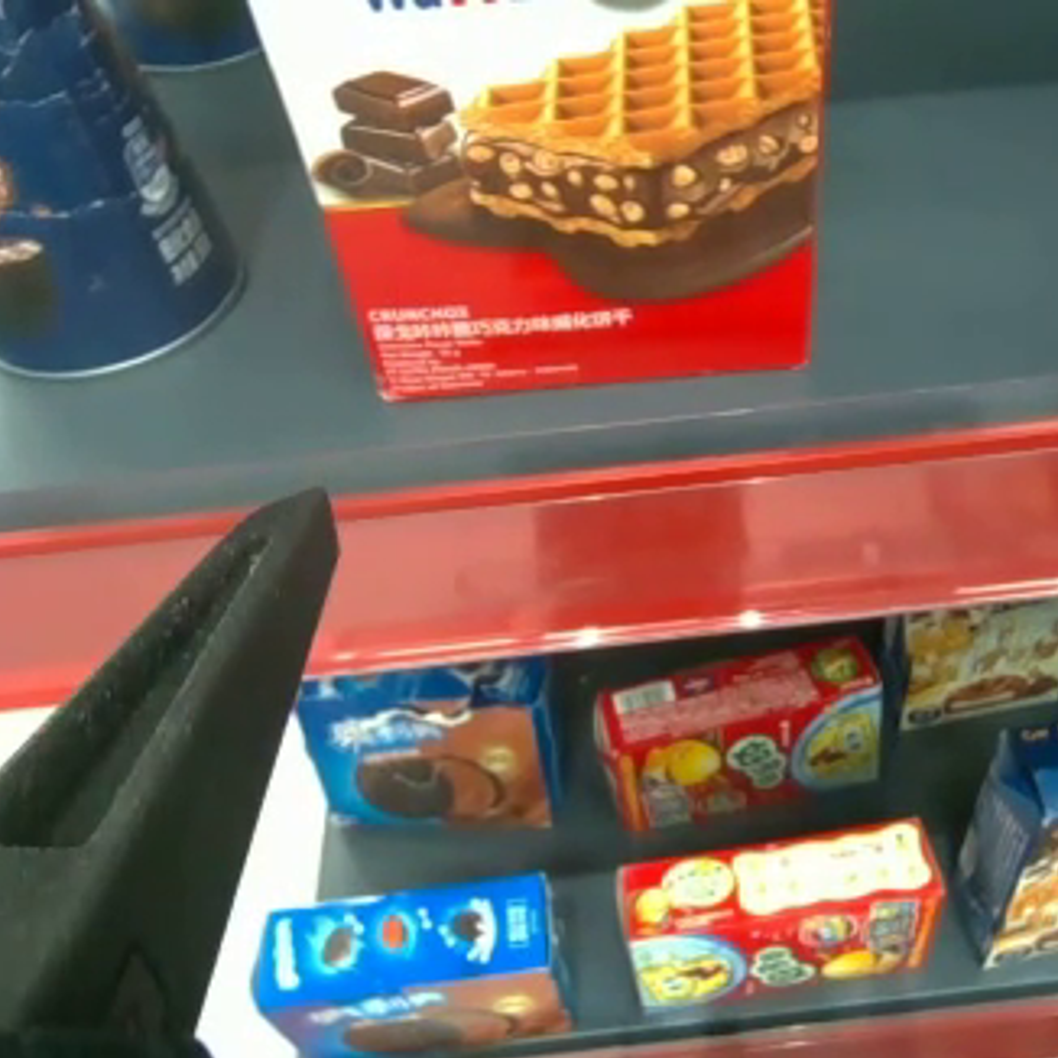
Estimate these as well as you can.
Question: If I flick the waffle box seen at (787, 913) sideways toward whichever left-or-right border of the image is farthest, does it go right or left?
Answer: left

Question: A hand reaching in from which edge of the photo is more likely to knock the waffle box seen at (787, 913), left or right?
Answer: right

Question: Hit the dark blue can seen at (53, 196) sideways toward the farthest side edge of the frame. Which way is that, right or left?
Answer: right

